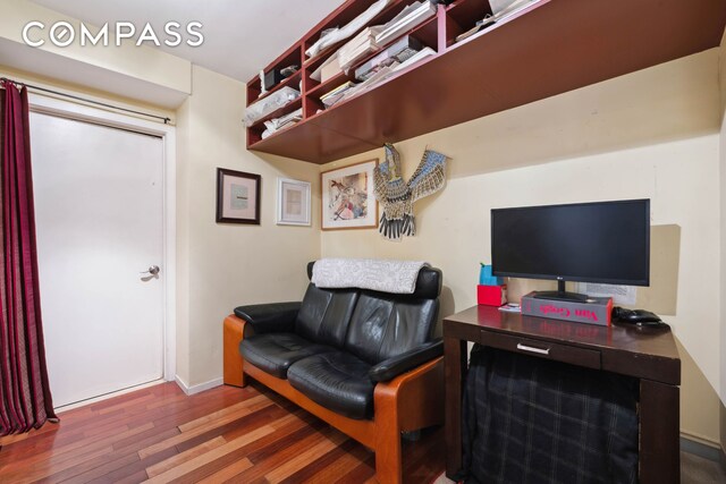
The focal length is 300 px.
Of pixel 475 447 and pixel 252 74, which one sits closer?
pixel 475 447

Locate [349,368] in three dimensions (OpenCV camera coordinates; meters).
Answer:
(-0.08, 0.76, 1.80)

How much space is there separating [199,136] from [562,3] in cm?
239

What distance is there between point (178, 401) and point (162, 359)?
540 mm

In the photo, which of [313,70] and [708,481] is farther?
[313,70]

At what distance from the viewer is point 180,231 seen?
8.09ft

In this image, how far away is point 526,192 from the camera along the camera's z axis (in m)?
1.79

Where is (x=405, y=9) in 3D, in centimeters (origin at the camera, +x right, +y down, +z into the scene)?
(20, -108, 140)

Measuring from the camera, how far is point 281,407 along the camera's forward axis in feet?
6.93

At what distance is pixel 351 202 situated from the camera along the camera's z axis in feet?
9.14

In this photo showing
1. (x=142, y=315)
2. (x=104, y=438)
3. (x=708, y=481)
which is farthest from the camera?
(x=142, y=315)

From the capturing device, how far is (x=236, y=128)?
2.60 metres

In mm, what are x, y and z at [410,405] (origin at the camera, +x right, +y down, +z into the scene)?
(225, 780, 1448)

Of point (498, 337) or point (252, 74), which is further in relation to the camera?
point (252, 74)

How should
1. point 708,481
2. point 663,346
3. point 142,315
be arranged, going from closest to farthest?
point 663,346 → point 708,481 → point 142,315

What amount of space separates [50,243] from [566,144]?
3331mm

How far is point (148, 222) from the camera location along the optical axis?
8.15 ft

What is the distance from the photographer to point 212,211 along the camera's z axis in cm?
245

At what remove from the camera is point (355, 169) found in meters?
2.73

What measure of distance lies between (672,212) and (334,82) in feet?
6.12

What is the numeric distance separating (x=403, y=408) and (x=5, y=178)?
2.61 metres

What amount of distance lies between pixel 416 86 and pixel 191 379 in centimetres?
256

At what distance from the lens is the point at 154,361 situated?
254cm
